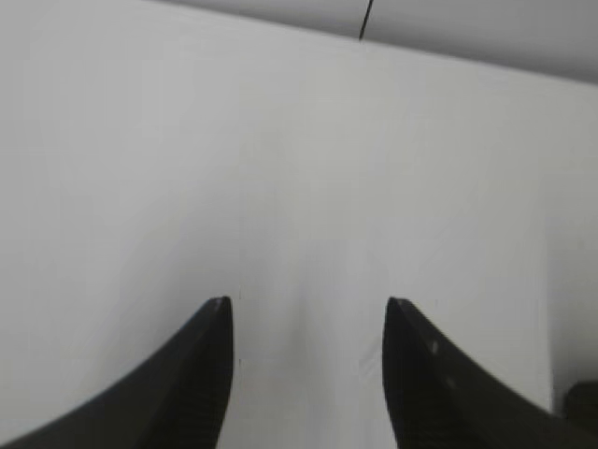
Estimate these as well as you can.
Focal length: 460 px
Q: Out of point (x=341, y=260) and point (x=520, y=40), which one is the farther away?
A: point (x=520, y=40)
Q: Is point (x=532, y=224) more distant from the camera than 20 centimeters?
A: Yes
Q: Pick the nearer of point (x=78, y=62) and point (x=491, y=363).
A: point (x=491, y=363)
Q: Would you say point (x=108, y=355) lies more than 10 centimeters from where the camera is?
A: Yes
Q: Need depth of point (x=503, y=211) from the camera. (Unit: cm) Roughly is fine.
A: 31
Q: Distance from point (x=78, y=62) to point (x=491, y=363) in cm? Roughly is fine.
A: 33
